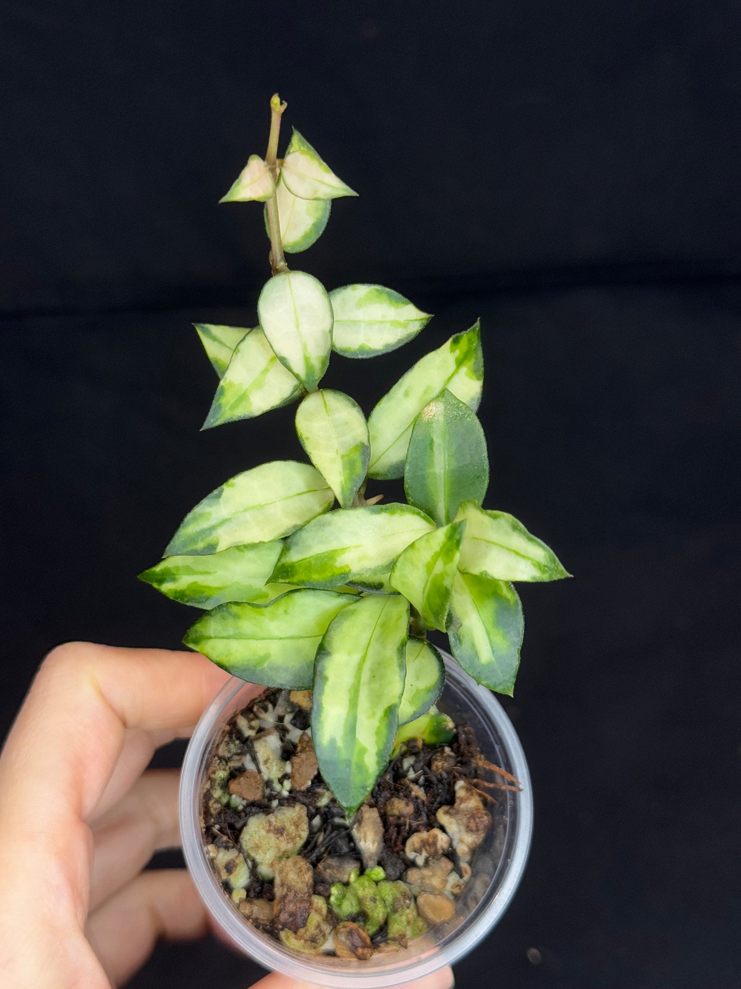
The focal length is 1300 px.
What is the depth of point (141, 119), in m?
0.39
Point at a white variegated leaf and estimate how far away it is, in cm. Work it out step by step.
Pixel: (297, 325)
Edges: (284, 272), (314, 389)
Size in pixels = √((314 − 284)² + (389 − 272)²) = 121 px
True size ≈ 2.2 cm
Distance = focal length × true size / size in pixels = 1300 × 2.2 / 121 = 23.6 cm
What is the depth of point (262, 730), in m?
0.30
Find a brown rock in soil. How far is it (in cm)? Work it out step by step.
Pixel: (465, 820)
Edges: (463, 780), (466, 860)
Size in pixels = √((466 − 463)² + (860 − 780)²) = 80 px
True size ≈ 1.8 cm
Distance = focal length × true size / size in pixels = 1300 × 1.8 / 80 = 29.2 cm
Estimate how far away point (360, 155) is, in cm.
39.5
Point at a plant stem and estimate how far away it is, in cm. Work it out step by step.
Pixel: (275, 172)
Edges: (275, 95), (275, 273)
Size in pixels = 273 − 95 = 178 px
True size ≈ 3.3 cm
Distance = focal length × true size / size in pixels = 1300 × 3.3 / 178 = 24.1 cm
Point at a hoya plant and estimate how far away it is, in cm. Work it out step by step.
Pixel: (319, 515)
Edges: (284, 105), (368, 792)
Size in pixels = √((368 − 284)² + (792 − 105)²) = 692 px
True size ≈ 13.2 cm
Distance = focal length × true size / size in pixels = 1300 × 13.2 / 692 = 24.8 cm
